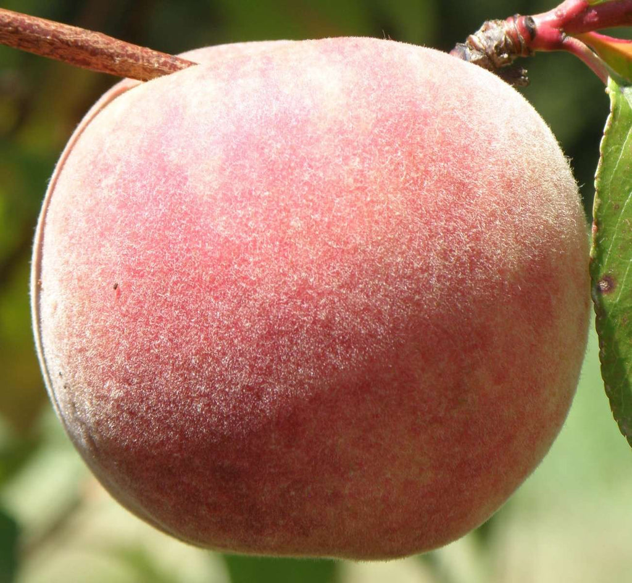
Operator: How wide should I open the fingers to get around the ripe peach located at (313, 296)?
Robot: Around 7 cm.
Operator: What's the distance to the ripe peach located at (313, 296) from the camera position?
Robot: Around 16 cm.
